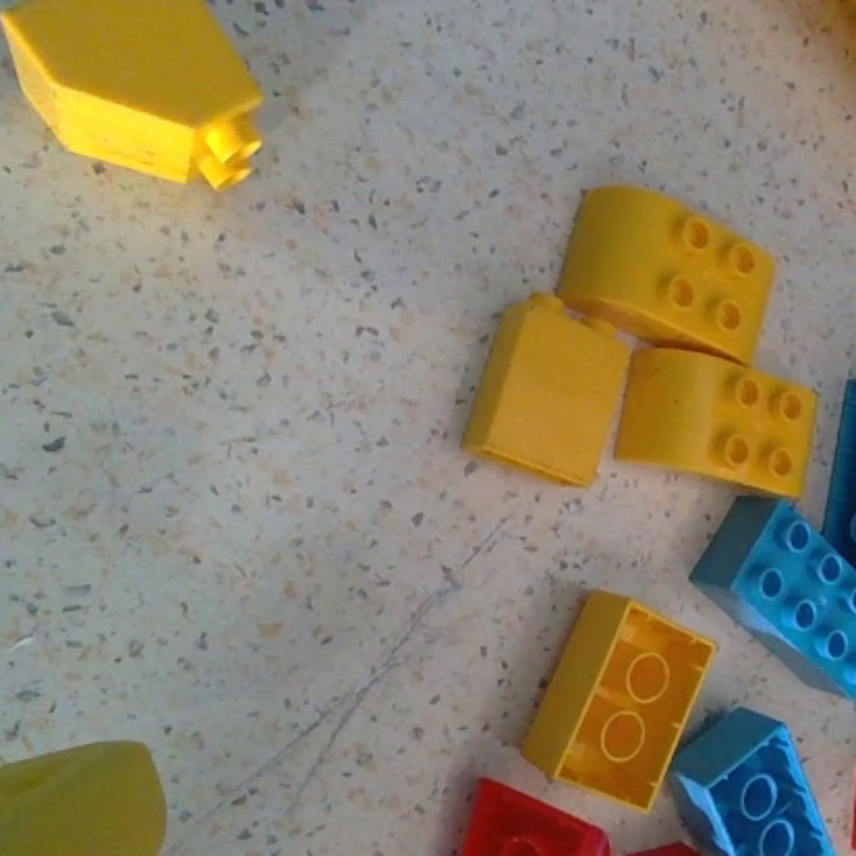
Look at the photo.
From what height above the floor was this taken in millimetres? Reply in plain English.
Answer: The camera is 192 millimeters above the floor.
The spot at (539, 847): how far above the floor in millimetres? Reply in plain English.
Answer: Measured up from the floor, the spot at (539, 847) is at 26 millimeters.
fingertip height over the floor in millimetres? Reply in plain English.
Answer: The fingertips are 111 millimeters off the floor.
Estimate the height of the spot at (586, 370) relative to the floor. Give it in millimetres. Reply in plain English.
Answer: The spot at (586, 370) is 15 millimeters above the floor.
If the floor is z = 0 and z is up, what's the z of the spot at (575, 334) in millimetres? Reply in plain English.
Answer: The spot at (575, 334) is 16 millimeters above the floor.
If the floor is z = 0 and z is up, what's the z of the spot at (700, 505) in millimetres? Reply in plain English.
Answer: The spot at (700, 505) is 0 millimeters above the floor.
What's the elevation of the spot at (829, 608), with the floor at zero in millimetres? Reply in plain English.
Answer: The spot at (829, 608) is 20 millimeters above the floor.
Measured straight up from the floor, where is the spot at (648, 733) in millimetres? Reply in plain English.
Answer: Relative to the floor, the height of the spot at (648, 733) is 20 millimeters.
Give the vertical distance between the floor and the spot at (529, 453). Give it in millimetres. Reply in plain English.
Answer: Measured up from the floor, the spot at (529, 453) is at 15 millimeters.
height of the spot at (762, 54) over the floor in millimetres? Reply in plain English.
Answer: Measured up from the floor, the spot at (762, 54) is at 0 millimeters.
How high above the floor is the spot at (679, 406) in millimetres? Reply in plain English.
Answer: Relative to the floor, the height of the spot at (679, 406) is 15 millimeters.
